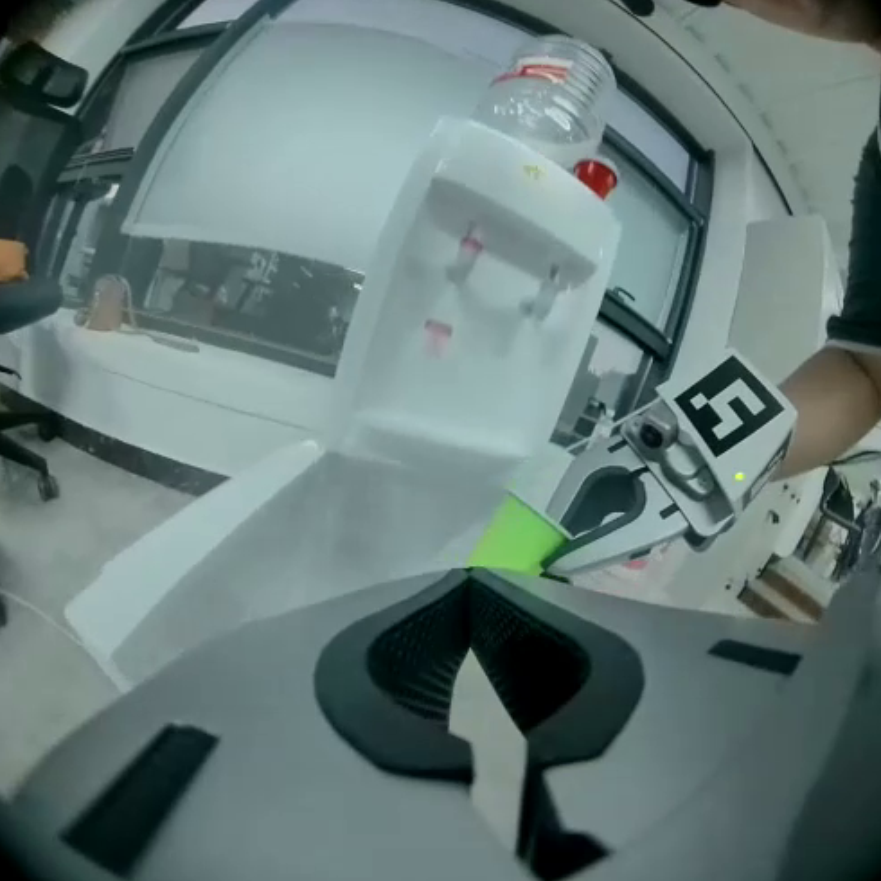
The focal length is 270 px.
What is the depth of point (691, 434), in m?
0.146
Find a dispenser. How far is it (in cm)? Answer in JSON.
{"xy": [475, 290], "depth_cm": 30.6}
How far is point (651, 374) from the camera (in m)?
1.191
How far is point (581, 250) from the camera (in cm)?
29.8
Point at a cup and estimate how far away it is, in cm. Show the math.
Position in the image: (518, 536)
Opposite edges: (486, 526), (542, 562)
Size in the image = sqrt((542 - 486)^2 + (562 - 526)^2) = 67 px
Actual size ≈ 5.0 cm
Distance = focal length * actual size / size in the image = 270 * 5.0 / 67 = 20.1 cm
